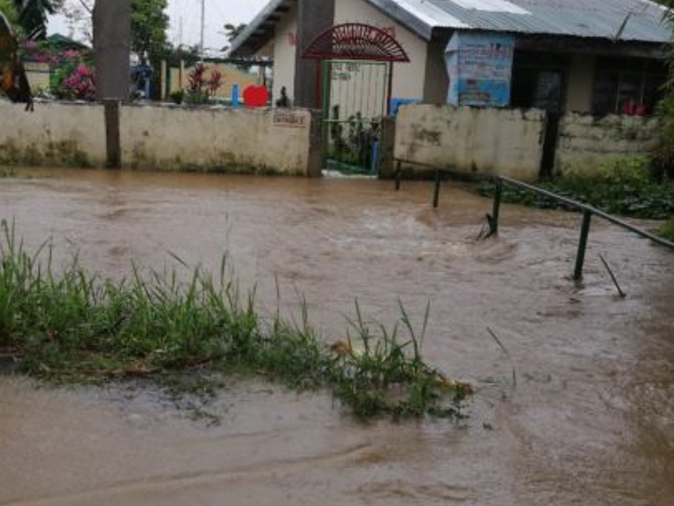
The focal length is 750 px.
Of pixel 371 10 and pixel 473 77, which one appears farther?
pixel 371 10

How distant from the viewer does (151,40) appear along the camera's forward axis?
84.1 ft

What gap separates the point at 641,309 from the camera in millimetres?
5928

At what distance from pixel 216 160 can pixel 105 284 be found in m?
7.92

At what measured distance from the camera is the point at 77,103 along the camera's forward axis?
12.0 metres

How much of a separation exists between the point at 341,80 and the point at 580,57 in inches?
218

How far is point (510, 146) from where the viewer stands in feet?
44.4

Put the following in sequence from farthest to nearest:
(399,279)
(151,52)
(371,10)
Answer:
1. (151,52)
2. (371,10)
3. (399,279)

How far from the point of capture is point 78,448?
306 centimetres

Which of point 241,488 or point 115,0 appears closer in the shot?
point 241,488

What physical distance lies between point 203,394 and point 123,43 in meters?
10.8

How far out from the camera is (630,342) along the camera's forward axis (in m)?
5.08

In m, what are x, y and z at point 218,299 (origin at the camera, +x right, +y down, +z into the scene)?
(-0.70, 0.27, 4.41)

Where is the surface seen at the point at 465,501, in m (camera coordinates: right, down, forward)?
(0.49, 0.95, 2.90)

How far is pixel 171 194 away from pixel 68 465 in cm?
752

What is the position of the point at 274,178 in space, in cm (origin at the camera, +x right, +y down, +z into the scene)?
(-106, -127, 1260)

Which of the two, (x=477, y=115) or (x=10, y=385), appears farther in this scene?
(x=477, y=115)

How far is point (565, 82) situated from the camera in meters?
17.2

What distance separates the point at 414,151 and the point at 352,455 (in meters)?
10.3

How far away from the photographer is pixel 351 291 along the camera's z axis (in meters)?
5.83

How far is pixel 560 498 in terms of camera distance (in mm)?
2990

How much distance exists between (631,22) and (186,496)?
1725 cm

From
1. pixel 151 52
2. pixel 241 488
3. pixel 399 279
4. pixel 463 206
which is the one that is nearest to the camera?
pixel 241 488
